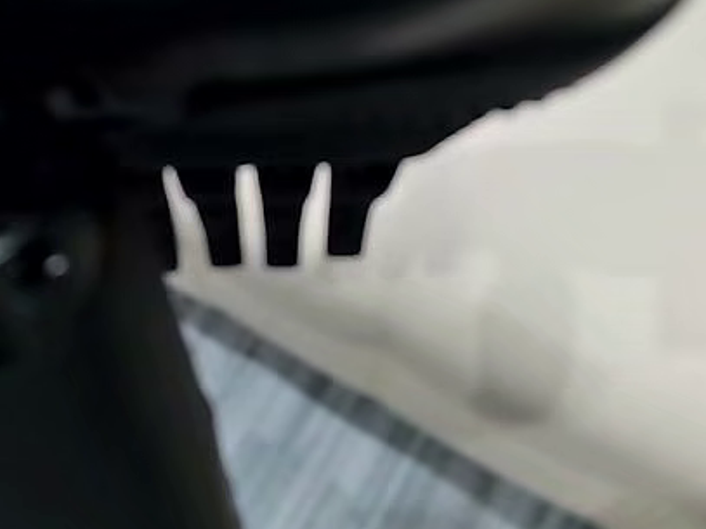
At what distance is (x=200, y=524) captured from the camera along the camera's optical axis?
6.7 centimetres

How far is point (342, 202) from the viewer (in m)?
0.128

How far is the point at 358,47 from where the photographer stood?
48 millimetres

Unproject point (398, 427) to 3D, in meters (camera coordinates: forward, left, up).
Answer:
(0.760, -0.061, -0.232)

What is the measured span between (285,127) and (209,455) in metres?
0.045

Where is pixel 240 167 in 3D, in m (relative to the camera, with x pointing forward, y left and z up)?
(0.065, 0.014, 0.012)

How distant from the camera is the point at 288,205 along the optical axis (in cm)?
12.0

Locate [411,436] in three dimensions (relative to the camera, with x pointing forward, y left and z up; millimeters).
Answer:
(755, -80, -242)

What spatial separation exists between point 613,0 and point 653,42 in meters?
0.192

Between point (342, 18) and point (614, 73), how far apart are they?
0.203 meters

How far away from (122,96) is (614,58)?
0.055 meters

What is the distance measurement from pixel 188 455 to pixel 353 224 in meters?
0.084

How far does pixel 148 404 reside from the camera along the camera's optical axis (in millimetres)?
58

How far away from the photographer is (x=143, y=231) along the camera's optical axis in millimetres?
60

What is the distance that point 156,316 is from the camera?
6.0 cm

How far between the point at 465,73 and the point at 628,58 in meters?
0.194

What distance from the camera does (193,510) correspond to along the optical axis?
65 mm

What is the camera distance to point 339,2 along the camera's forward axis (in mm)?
44
